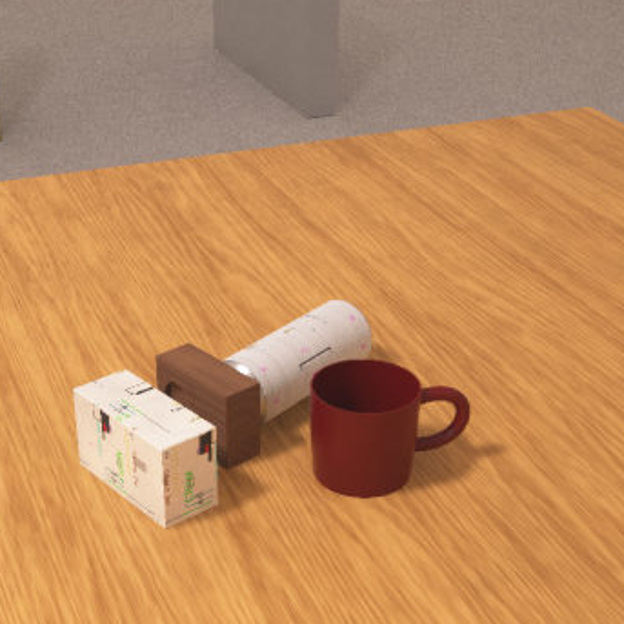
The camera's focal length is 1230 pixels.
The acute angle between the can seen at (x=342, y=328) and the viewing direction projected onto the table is 37°.
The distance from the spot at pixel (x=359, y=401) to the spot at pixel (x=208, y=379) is 4.2 inches.
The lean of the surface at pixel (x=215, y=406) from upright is 0°.
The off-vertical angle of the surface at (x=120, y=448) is 0°.
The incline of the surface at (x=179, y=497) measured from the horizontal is 90°.
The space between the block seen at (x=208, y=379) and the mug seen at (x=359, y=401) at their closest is 1.4 inches.
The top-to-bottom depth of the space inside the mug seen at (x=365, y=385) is 2.4 inches.
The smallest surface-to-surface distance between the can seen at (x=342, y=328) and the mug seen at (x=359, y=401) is 1.5 inches.
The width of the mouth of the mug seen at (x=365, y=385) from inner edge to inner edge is 2.7 inches.
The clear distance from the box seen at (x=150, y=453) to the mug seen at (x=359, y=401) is 2.7 inches.
